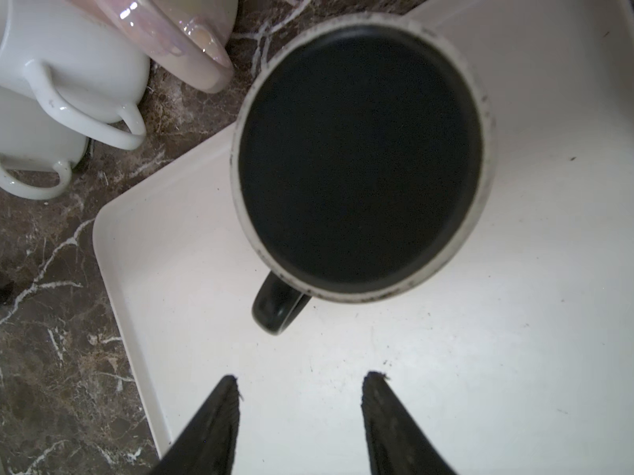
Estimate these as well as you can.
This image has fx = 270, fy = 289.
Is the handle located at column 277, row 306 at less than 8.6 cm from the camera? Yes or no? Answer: No.
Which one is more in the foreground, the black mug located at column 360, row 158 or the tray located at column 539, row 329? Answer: The black mug.
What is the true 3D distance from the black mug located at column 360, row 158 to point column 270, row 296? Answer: 6.4 cm.
